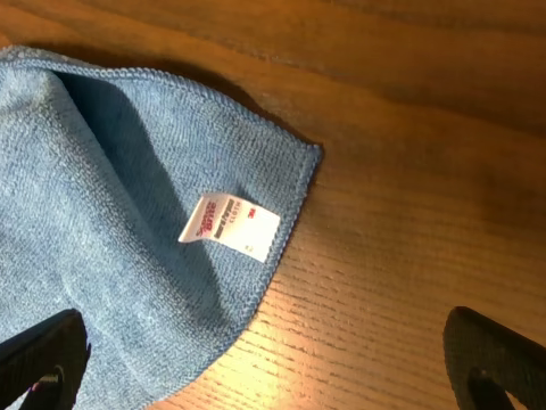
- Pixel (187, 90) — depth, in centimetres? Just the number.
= 14
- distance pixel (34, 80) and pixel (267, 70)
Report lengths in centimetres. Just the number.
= 10
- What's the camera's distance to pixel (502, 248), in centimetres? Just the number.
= 12
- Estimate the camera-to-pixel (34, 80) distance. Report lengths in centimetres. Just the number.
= 15
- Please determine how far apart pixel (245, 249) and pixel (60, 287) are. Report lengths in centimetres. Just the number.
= 9
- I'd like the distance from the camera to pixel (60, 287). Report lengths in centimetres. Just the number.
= 17
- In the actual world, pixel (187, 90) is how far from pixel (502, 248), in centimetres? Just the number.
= 12
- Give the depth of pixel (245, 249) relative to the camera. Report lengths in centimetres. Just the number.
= 15
